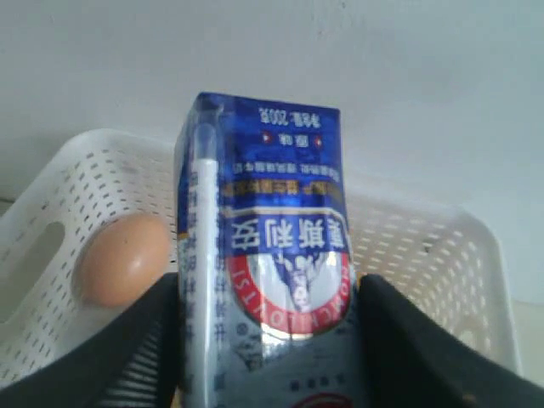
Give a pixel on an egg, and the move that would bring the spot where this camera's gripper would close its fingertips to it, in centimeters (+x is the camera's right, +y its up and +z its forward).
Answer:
[123,258], offset (-8.0, -0.5, 10.6)

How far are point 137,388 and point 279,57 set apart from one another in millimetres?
136

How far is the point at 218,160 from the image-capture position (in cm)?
9.5

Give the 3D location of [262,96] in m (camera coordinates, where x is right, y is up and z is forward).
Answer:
(-0.004, 0.041, 0.190)

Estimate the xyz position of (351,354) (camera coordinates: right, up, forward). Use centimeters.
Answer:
(1.5, -3.0, 7.7)

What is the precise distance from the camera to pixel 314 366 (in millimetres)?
72

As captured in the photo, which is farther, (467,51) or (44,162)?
(44,162)

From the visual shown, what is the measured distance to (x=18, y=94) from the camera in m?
0.22

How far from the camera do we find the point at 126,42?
7.25 inches

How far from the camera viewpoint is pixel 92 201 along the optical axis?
23.6cm

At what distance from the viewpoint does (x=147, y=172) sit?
234 millimetres

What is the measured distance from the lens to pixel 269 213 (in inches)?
3.64

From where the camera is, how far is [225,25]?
0.553 ft

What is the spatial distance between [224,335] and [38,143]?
0.705 feet

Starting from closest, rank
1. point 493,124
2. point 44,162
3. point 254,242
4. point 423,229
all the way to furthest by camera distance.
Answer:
point 254,242 < point 493,124 < point 423,229 < point 44,162

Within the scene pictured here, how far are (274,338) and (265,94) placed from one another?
0.13 m

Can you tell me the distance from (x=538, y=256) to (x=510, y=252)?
0.049ft

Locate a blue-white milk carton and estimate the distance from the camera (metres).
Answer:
(263, 255), 0.089 metres

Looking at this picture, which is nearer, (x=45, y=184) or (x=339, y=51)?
(x=339, y=51)
